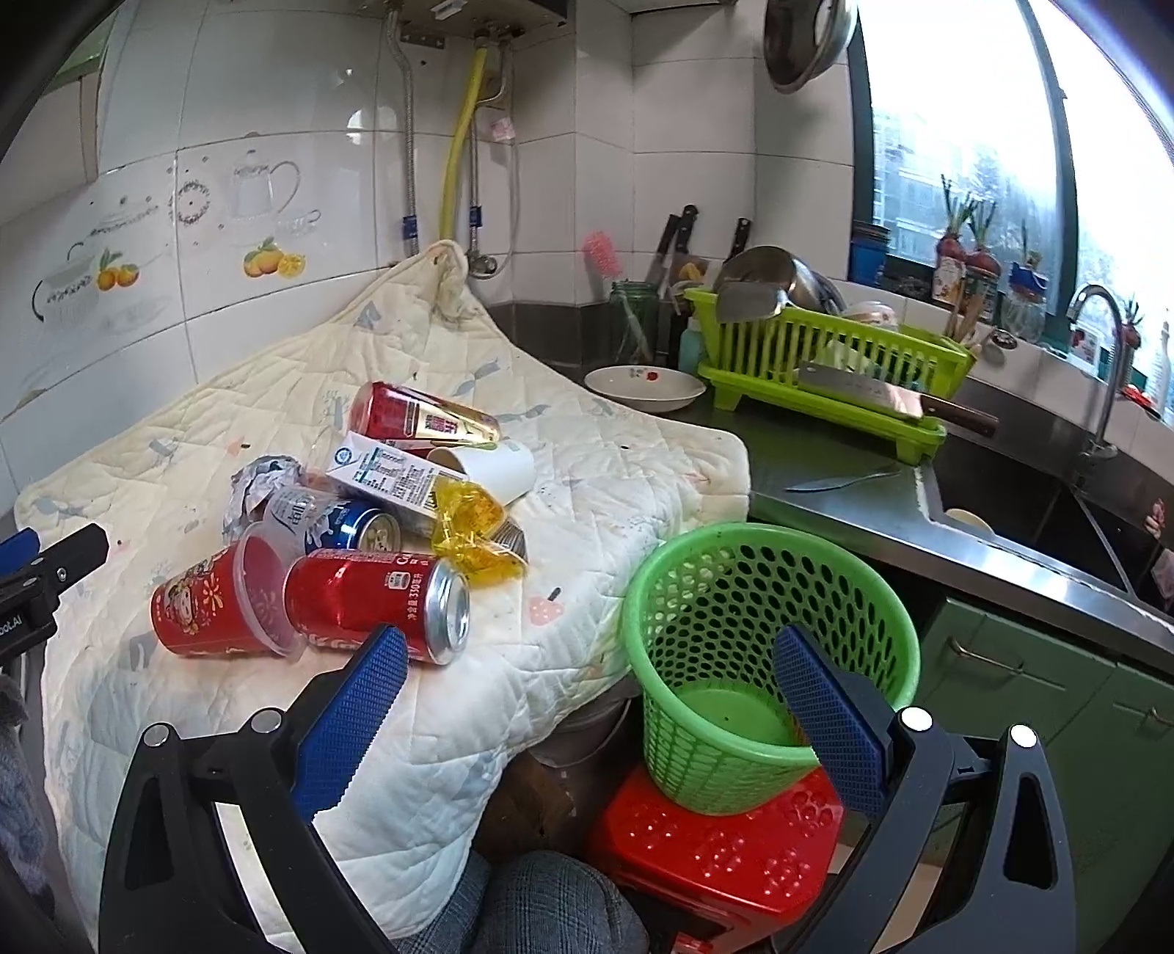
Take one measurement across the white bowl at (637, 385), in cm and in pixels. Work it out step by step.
Physical size ~ 17.9 cm
Opposite edges: (584, 382), (700, 395)
Size in the image = sqrt((700 - 584)**2 + (395 - 382)**2) = 117 px
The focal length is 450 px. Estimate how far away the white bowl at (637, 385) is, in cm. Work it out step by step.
Depth = focal length * physical size / size in the image = 450 * 17.9 / 117 = 68.8 cm
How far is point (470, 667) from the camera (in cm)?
26.2
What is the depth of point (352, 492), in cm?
30.8
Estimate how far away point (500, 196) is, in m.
0.737
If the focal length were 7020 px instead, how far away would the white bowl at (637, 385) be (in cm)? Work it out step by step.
Depth = focal length * physical size / size in the image = 7020 * 17.9 / 117 = 1074.0 cm
